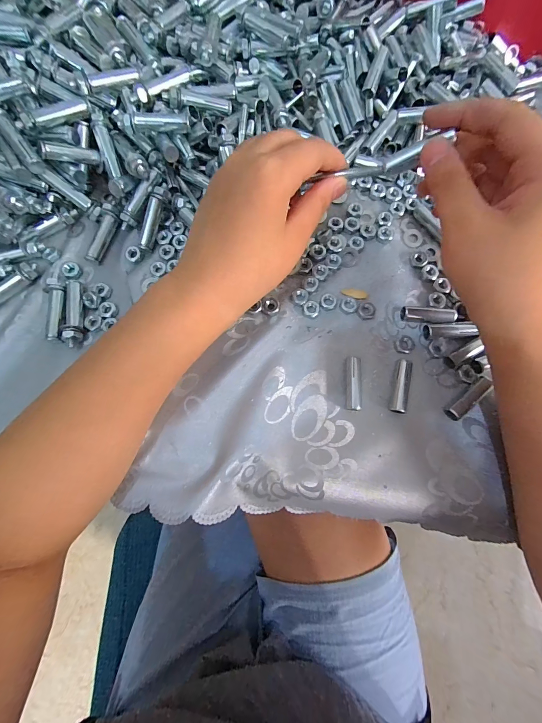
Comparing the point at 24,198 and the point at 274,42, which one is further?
the point at 274,42

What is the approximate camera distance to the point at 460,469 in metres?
0.218

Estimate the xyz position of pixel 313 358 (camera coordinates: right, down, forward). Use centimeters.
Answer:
(3.3, -0.3, 23.9)

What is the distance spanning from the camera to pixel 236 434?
223mm

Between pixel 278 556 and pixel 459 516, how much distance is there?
17.6cm

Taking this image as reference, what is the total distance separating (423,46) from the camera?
0.263 metres

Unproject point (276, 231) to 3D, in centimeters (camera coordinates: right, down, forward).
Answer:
(0.3, -7.5, 17.8)

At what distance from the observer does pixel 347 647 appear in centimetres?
27.6

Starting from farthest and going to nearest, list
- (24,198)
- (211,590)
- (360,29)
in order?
(211,590)
(360,29)
(24,198)

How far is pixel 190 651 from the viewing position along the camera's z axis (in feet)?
1.009

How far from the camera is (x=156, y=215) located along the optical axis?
0.254 m

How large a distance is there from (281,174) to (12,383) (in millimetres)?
246

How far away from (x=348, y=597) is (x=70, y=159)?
0.443 meters

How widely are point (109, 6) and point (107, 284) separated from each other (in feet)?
0.813

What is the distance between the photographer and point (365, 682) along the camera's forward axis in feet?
0.901

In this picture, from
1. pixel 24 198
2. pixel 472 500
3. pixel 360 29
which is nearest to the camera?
pixel 472 500

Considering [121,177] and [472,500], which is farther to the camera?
[121,177]

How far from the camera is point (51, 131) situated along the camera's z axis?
0.772ft

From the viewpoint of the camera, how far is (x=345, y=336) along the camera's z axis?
9.54 inches

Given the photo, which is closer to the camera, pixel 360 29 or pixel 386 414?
pixel 386 414

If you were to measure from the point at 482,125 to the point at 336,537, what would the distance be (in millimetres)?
313

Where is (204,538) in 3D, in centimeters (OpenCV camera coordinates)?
(-8.1, 21.5, 37.5)

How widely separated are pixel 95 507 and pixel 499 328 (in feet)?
0.876
